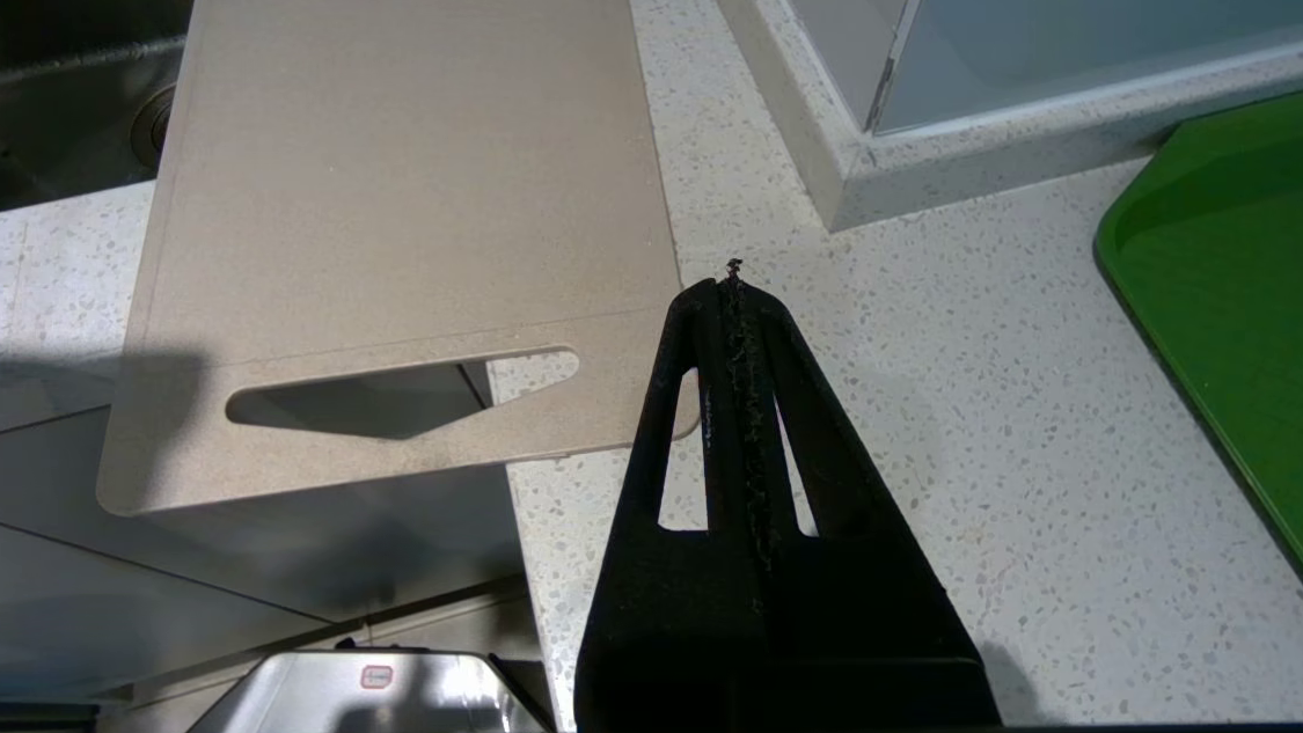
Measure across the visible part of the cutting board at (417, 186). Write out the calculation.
Physical size ≈ 25.0 cm
Edges: (148, 223), (656, 154)
Size in pixels = √((656 - 148)² + (223 - 154)²) = 513 px
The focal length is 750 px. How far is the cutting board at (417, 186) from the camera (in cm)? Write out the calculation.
Depth = focal length × physical size / size in pixels = 750 × 25.0 / 513 = 36.5 cm
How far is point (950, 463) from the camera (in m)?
0.301
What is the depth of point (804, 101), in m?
0.335
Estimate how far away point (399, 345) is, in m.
0.329
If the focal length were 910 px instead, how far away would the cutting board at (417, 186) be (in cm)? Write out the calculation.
Depth = focal length × physical size / size in pixels = 910 × 25.0 / 513 = 44.3 cm
